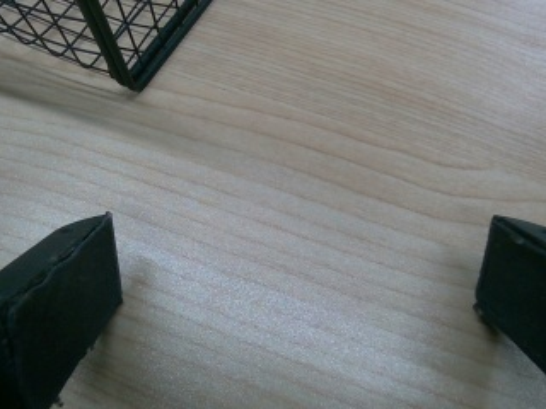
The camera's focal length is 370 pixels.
The vector from the surface at (258, 302) to the surface at (413, 154) has a length of 6.6 cm.
The vector from the surface at (453, 317) to the surface at (294, 292) has a length of 4.0 cm.
The vector from the surface at (348, 215) to the surface at (430, 375) has a length of 4.5 cm.
The range offset of the surface at (413, 154) beyond the surface at (430, 375) is 2.8 cm.
